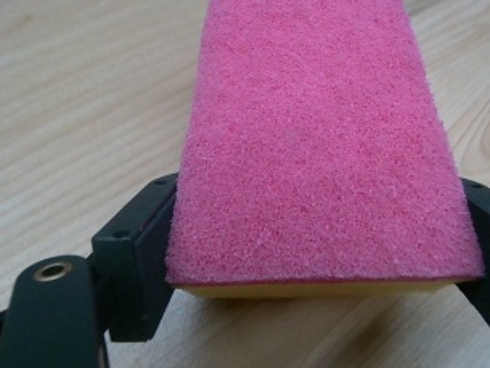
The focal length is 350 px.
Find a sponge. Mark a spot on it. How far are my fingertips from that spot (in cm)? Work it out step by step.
Where the fingertips would meet: pixel (309, 198), depth: about 11.4 cm
Sponge: pixel (323, 211), depth: about 7.1 cm
Forward = object depth - fingertip depth = 7.1 - 11.4 = -4.3 cm
Right of the fingertips: about -0.1 cm
Down from the fingertips: about 0.0 cm
Distance = sqrt(forward^2 + right^2 + down^2) = sqrt((-4.3)^2 + (-0.1)^2 + 0.0^2) = 4.3 cm
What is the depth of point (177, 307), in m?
0.110
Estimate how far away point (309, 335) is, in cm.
10.6
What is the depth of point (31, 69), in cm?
17.5
